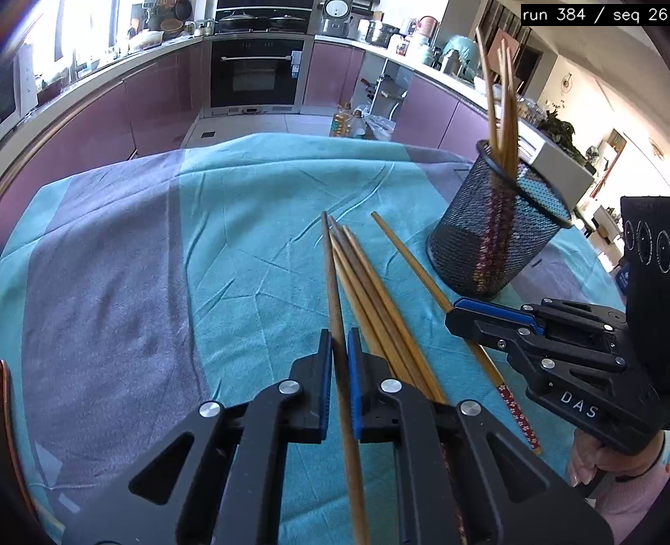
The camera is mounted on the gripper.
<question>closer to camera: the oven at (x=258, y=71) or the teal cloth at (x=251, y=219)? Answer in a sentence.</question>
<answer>That's the teal cloth.</answer>
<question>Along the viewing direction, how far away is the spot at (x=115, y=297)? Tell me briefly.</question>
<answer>About 11.3 cm from the camera.</answer>
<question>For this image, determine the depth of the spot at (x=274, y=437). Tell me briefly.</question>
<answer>5.3 cm from the camera.</answer>
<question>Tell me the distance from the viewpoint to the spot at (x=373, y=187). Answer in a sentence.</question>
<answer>It's roughly 21.8 cm from the lens.</answer>
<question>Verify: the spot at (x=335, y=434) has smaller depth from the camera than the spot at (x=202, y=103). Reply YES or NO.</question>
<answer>YES</answer>
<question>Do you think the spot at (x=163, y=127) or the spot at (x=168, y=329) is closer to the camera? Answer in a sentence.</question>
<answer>The spot at (x=168, y=329) is closer to the camera.</answer>
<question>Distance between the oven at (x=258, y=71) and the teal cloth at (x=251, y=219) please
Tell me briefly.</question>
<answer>Looks like 218.3 cm.</answer>
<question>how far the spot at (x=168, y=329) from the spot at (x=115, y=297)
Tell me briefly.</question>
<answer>approx 4.7 cm</answer>
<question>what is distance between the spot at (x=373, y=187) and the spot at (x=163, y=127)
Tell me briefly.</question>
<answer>Just about 132.7 cm.</answer>
